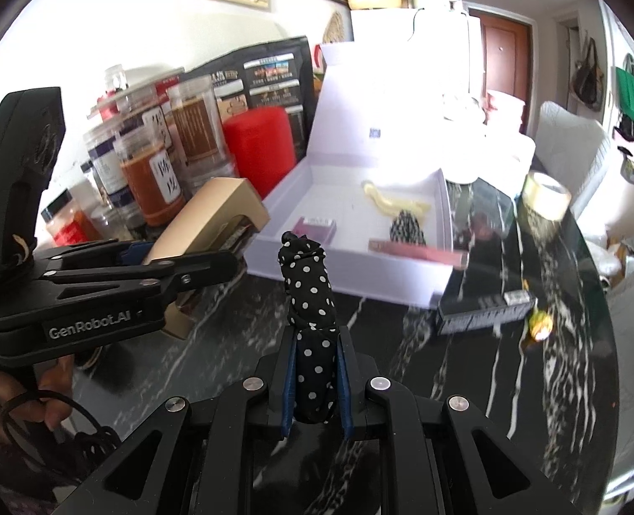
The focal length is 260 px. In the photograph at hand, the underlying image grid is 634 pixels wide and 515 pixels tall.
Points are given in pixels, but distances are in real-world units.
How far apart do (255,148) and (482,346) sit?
0.359 meters

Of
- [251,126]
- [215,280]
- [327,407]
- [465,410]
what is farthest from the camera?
[251,126]

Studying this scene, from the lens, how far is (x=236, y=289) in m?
0.290

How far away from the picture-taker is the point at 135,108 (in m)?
0.223

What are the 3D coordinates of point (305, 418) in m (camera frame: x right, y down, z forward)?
(-0.005, 0.064, 0.088)

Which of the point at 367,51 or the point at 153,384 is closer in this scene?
the point at 153,384

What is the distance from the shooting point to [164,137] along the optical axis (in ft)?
0.894

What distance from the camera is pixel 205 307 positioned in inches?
10.80

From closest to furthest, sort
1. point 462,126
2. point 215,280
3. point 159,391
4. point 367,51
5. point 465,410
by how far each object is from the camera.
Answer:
point 465,410
point 215,280
point 159,391
point 462,126
point 367,51

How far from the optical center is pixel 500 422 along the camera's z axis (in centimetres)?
14.2

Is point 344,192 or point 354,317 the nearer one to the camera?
point 354,317

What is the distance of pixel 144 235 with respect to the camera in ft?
0.984

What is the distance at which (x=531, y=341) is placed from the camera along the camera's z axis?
187 mm

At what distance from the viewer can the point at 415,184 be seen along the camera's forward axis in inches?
14.97

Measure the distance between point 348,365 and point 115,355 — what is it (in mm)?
308

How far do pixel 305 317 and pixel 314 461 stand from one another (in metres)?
0.134

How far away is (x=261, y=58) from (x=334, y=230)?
0.332 meters

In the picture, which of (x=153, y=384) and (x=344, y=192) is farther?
(x=344, y=192)

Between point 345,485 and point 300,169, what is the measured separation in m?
0.405

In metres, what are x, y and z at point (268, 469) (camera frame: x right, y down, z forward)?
(-0.037, 0.163, 0.147)

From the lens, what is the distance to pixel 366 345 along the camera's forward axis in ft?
0.729

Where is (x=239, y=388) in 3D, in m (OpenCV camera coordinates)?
(-0.024, 0.041, 0.070)

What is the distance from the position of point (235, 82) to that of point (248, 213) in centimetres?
35.5
